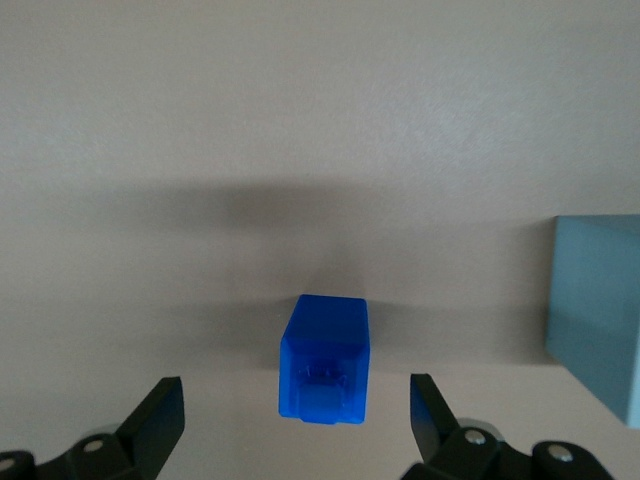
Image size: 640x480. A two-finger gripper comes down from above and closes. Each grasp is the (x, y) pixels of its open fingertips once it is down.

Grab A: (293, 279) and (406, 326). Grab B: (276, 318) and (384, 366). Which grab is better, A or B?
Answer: B

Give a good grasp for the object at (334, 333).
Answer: [[265, 353], [386, 365]]

